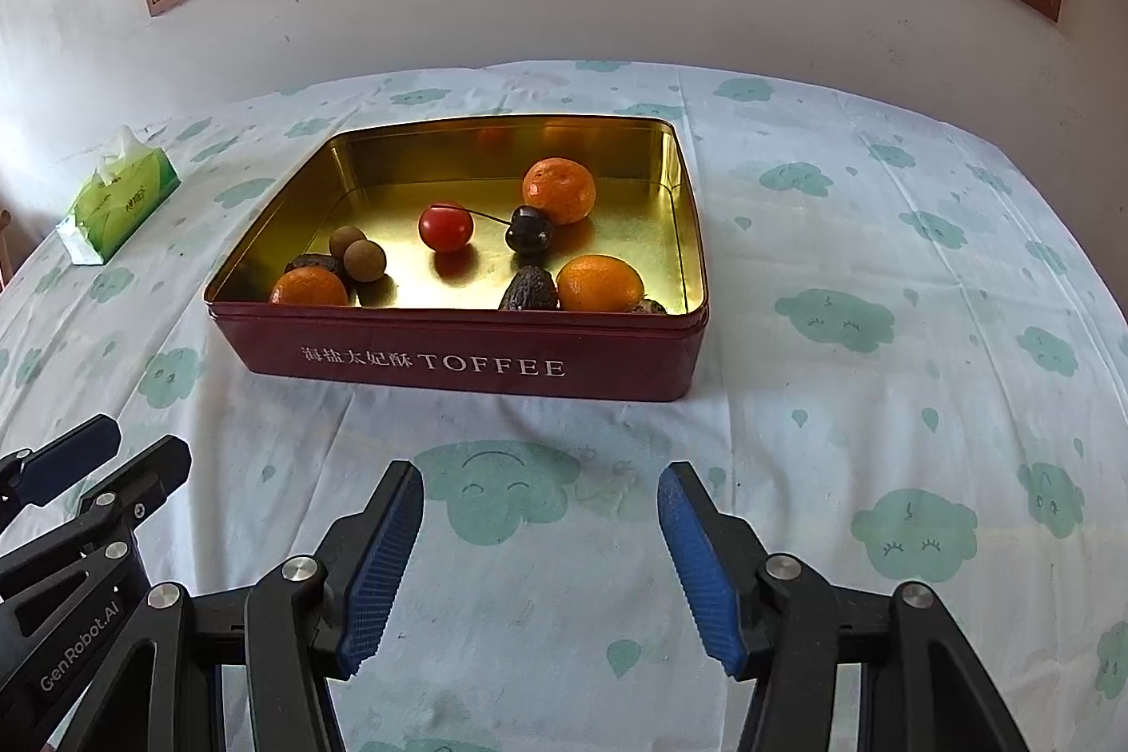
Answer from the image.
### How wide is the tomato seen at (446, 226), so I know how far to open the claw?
About 3.1 centimeters, judging by the image.

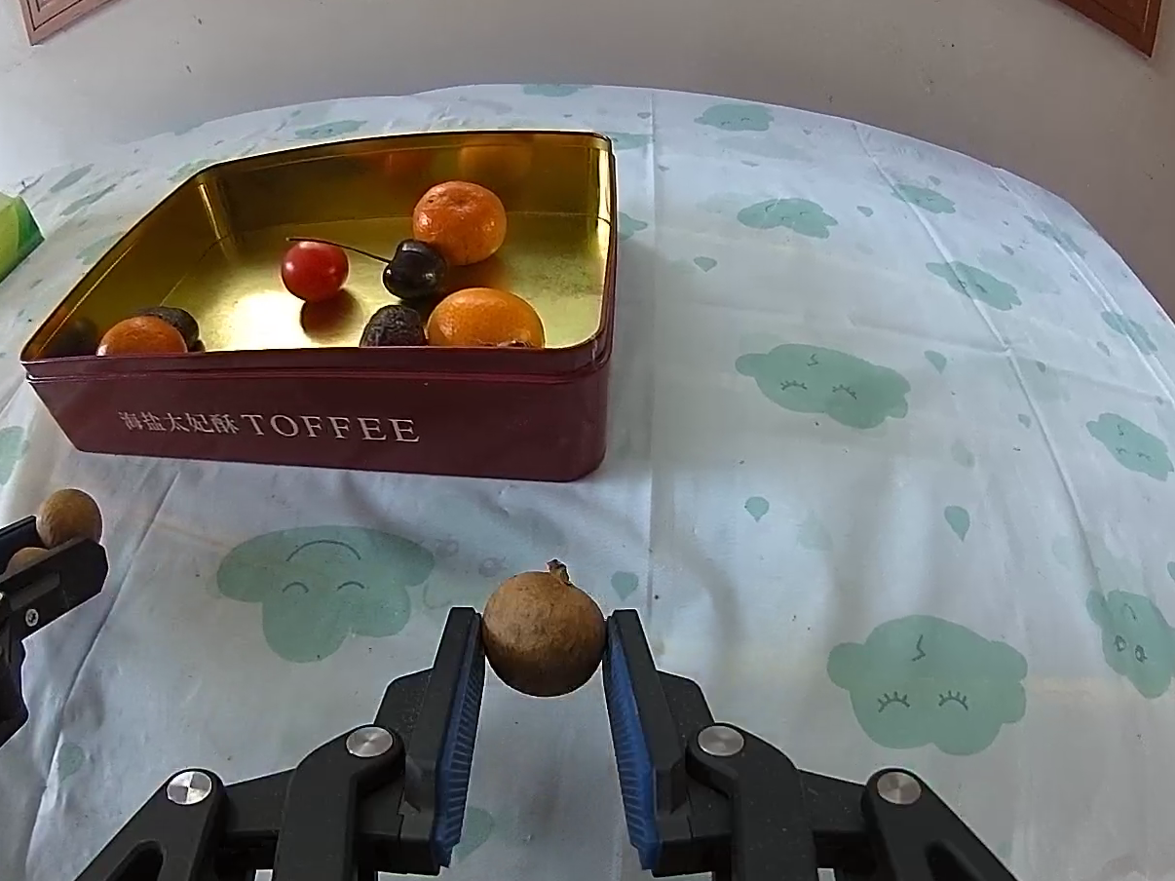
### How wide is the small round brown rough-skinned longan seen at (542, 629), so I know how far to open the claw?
About 2.3 centimeters, judging by the image.

